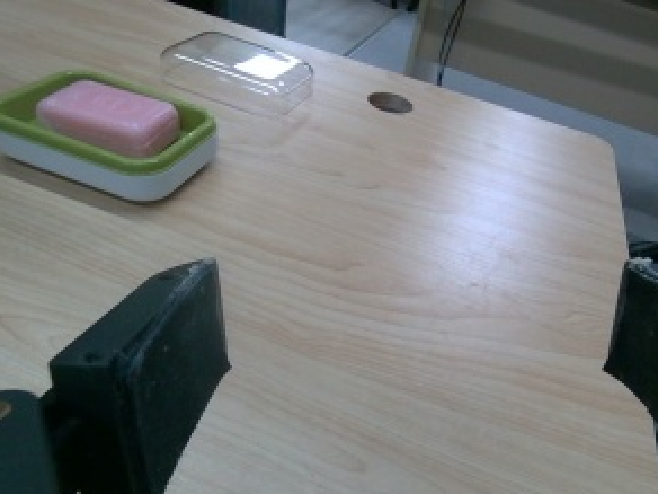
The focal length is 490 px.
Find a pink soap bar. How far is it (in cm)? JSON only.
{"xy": [122, 120], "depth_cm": 32.3}
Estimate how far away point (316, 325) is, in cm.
28.2
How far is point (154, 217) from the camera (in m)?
0.323
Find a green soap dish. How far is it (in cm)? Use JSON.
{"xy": [140, 179], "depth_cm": 31.0}
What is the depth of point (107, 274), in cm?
28.1
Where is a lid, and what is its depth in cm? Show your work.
Position in the image: (224, 68)
Edges: (168, 49), (307, 96)
Apparent size = √((307 − 168)² + (96 − 49)²) = 147 px
Physical size ≈ 13.3 cm
Depth = focal length × physical size ÷ apparent size = 490 × 13.3 ÷ 147 = 44.3 cm
